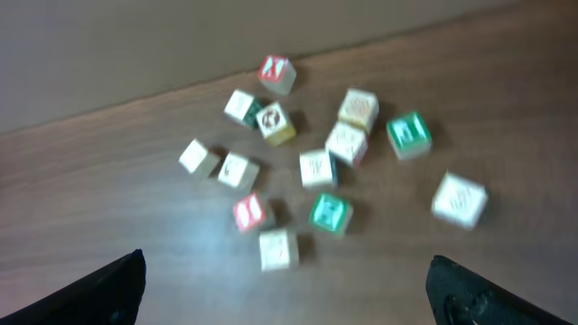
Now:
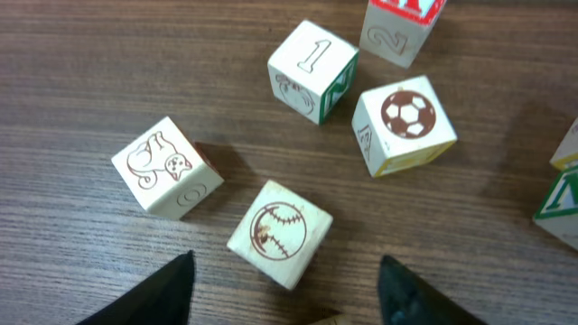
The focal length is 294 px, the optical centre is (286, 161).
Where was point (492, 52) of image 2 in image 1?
[326, 76]
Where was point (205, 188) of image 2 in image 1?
[212, 164]
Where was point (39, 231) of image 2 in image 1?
[160, 195]
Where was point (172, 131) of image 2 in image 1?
[194, 145]
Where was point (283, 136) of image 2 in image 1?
[240, 137]
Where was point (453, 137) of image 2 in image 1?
[284, 124]
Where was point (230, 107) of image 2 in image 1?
[219, 130]
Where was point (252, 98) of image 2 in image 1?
[227, 124]
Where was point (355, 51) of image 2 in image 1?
[252, 99]
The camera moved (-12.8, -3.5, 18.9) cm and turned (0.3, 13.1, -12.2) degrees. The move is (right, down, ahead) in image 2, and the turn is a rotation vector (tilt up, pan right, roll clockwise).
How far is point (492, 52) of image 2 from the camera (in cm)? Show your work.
In image 1: (326, 76)
Lens distortion: small
Corrected for the turn = (326, 76) rotated by (-0.3, -13.1, 12.2) degrees = (276, 82)
Parallax in x = 276 - 492 = -216 px
Pixels from centre = 276 - 286 = -10 px
Depth = (focal length * move right - pixels from centre * move ahead) / parallax = (294 * (-12.8) - (-10) * 18.9) / (-216) = (-3763.2 - (-189)) / (-216) = -3574.2 / (-216) = 16.5 cm
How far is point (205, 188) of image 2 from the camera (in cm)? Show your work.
In image 1: (212, 164)
Lens distortion: small
Corrected for the turn = (212, 164) rotated by (-0.3, -13.1, 12.2) degrees = (136, 141)
Parallax in x = 136 - 205 = -69 px
Pixels from centre = 136 - 286 = -150 px
Depth = (focal length * move right - pixels from centre * move ahead) / parallax = (294 * (-12.8) - (-150) * 18.9) / (-69) = (-3763.2 - (-2835)) / (-69) = -928.2 / (-69) = 13.5 cm
